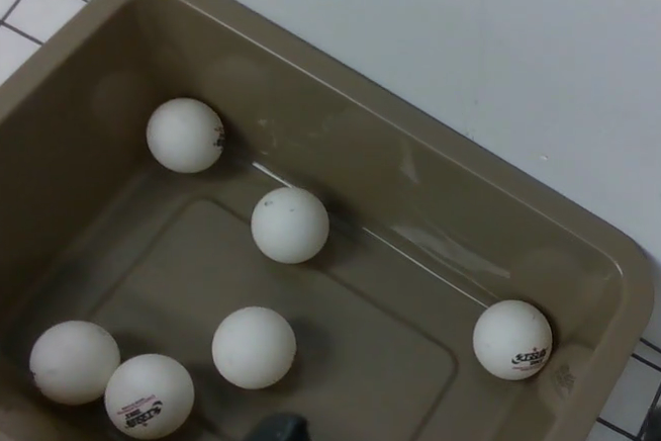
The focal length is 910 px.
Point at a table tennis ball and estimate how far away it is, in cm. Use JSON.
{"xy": [77, 352], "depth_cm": 42.8}
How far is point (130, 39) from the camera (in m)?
0.46
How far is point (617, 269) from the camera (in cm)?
41.1
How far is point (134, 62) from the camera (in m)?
0.47
